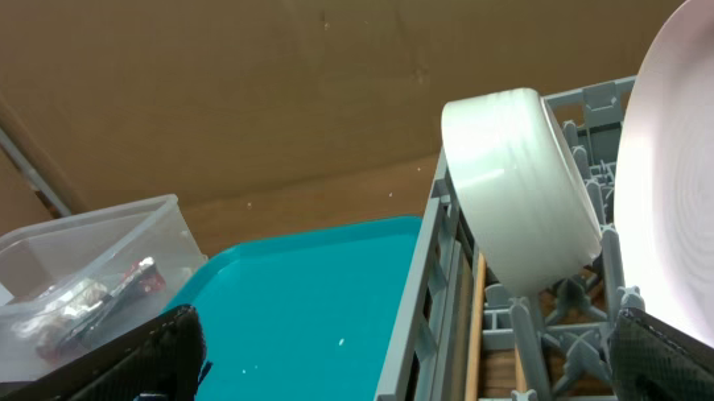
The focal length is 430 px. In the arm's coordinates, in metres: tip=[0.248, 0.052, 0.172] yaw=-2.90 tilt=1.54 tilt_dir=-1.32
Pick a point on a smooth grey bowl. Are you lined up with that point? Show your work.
Smooth grey bowl: at (521, 187)
Spot straight below the gripper: below the picture
Error right in the picture ≈ 0.044 m
Error up in the picture ≈ 0.097 m
Picture right, in the arm's axes = (cos(yaw), sin(yaw)) = (cos(-2.90), sin(-2.90)) = (-0.971, -0.239)
Picture up, in the arm's axes = (-sin(yaw), cos(yaw)) = (0.239, -0.971)
Move = error right × picture right + error up × picture up = 0.044 × (-0.971, -0.239) + 0.097 × (0.239, -0.971) = (-0.020, -0.105) m
Goal = tip + move = (0.248, 0.052) + (-0.020, -0.105) = (0.228, -0.053) m
Distance to move = √((-0.020)² + (-0.105)²) = 0.107 m
Lined up (within 0.02 m)? 0.107 ≥ 0.02, so no
